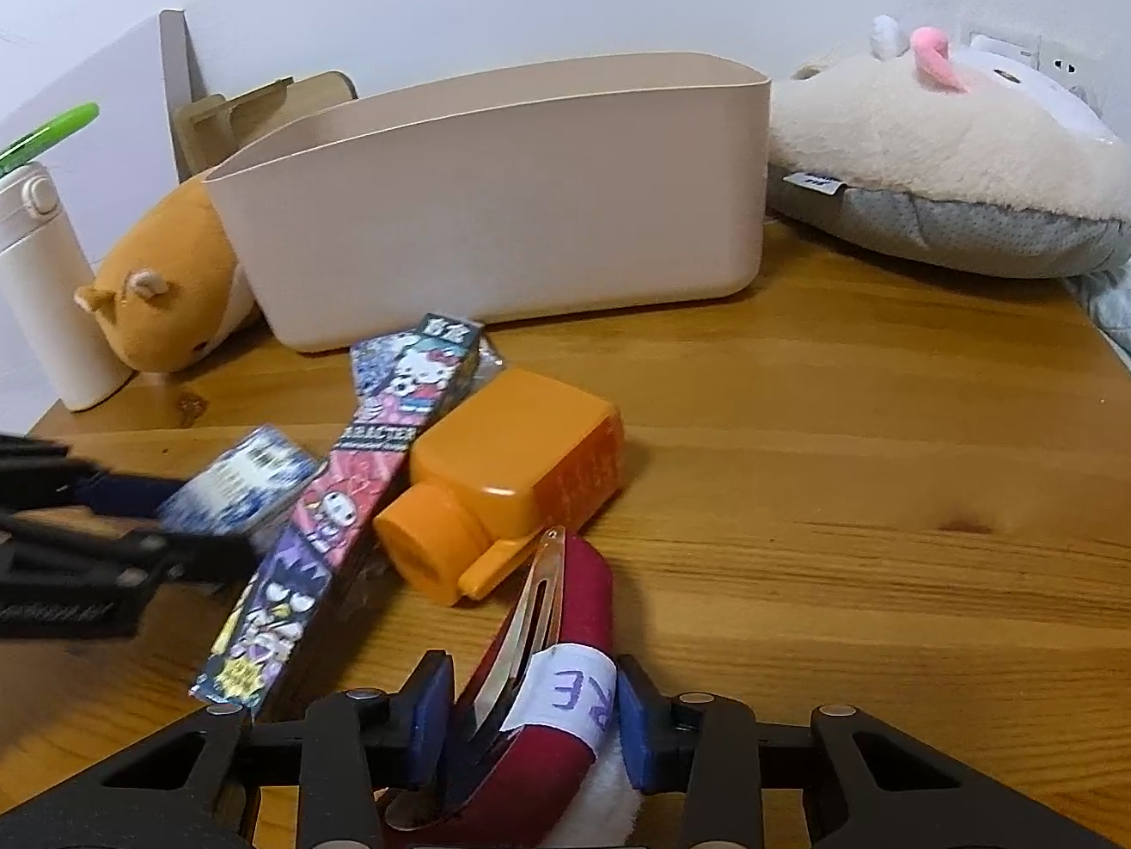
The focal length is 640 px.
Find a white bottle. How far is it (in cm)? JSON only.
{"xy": [37, 258], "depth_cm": 28.9}
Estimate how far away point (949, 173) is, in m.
0.239
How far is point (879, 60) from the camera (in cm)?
27.0
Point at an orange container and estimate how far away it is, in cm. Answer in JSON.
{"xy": [528, 457], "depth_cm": 19.2}
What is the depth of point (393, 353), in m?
0.290
